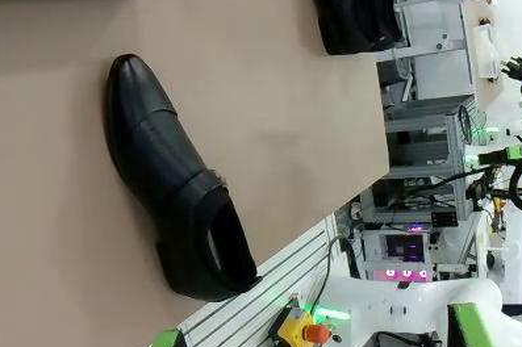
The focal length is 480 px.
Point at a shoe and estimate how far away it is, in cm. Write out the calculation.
Position in the image: (203, 250)
Endpoints: (135, 195), (204, 164)
Size in pixels = sqrt((204 - 135)**2 + (195 - 164)**2) = 76 px
Physical size ~ 7.7 cm
Depth = focal length * physical size / size in pixels = 480 * 7.7 / 76 = 48.6 cm
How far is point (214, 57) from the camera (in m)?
0.59
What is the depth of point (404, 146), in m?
2.82
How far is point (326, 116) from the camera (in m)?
0.85
